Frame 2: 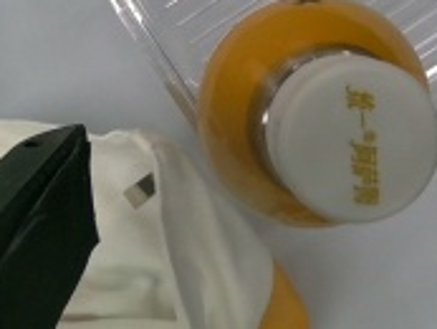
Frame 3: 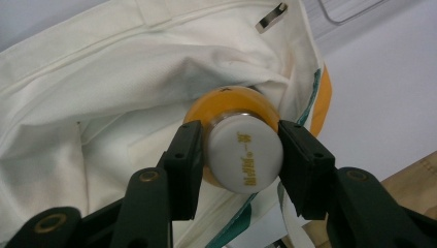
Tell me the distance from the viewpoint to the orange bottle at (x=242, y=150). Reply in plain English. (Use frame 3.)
That's 8.9 centimetres.
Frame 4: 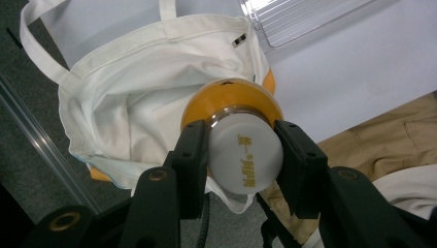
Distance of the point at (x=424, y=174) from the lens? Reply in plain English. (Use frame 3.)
I'd say 33.4 centimetres.
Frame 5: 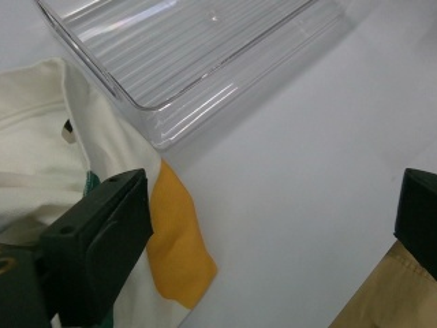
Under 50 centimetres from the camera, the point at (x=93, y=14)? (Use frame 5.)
Yes
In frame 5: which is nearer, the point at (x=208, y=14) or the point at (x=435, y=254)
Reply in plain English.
Should be the point at (x=435, y=254).
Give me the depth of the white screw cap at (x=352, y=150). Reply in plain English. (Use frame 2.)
It's 9.6 centimetres away.
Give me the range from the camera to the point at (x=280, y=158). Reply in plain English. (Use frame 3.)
9.0 centimetres, roughly.
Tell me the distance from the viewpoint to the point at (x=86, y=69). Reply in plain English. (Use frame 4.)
34.4 centimetres or so.
